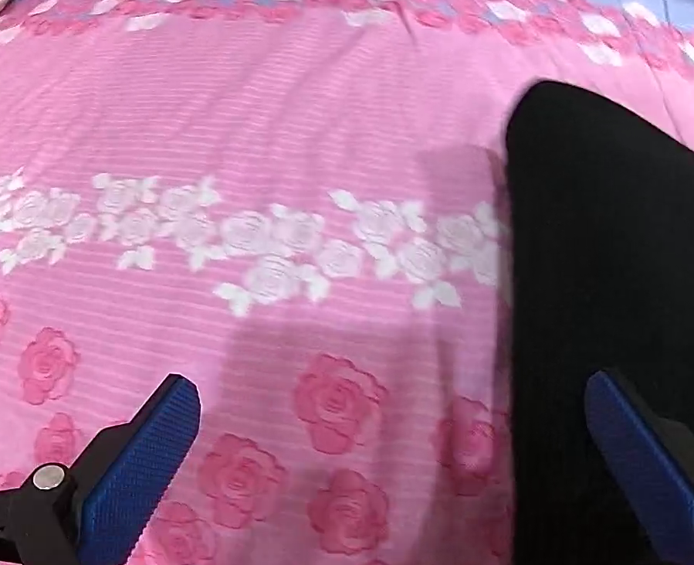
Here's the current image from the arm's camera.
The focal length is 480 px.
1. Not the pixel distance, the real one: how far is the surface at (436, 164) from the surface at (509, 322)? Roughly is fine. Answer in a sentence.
The Euclidean distance from the surface at (436, 164) to the surface at (509, 322) measures 10 cm.
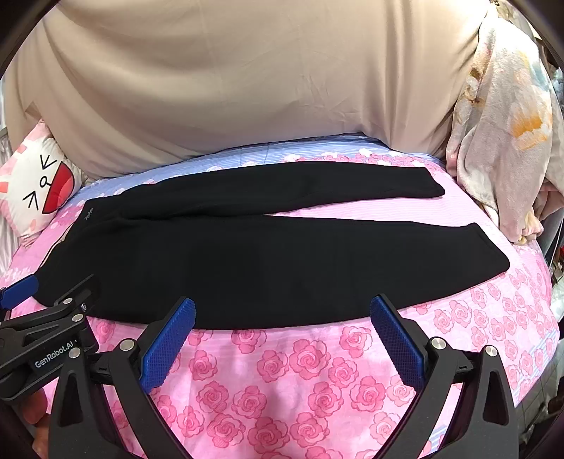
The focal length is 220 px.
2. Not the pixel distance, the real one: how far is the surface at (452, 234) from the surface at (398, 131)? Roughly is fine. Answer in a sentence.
The Euclidean distance from the surface at (452, 234) to the surface at (398, 131) measures 34 cm.
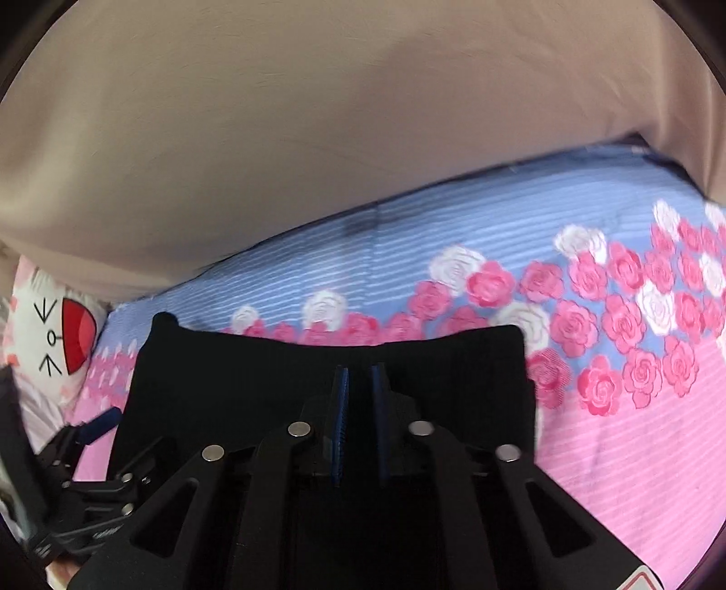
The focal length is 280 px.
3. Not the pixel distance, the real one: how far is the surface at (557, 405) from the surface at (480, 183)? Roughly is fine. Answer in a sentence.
The Euclidean distance from the surface at (557, 405) to the surface at (480, 183) measures 19 cm.
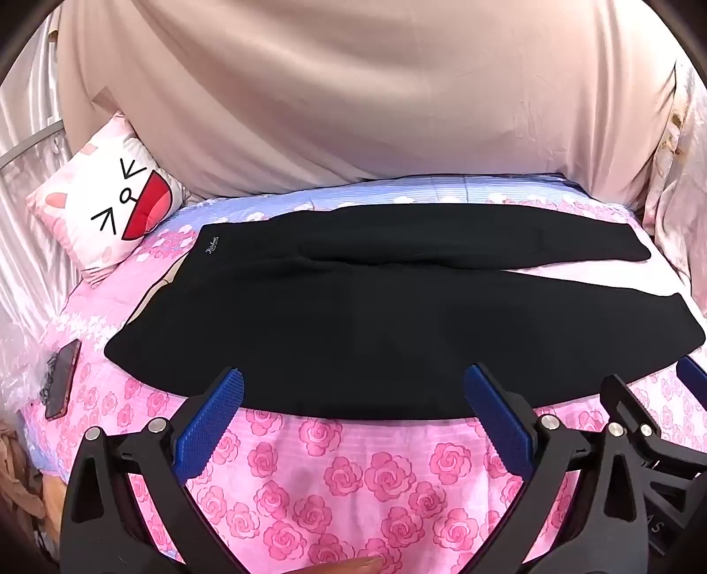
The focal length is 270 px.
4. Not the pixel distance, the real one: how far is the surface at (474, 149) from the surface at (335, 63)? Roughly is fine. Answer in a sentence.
The Euclidean distance from the surface at (474, 149) to the surface at (335, 63) measures 29 cm.
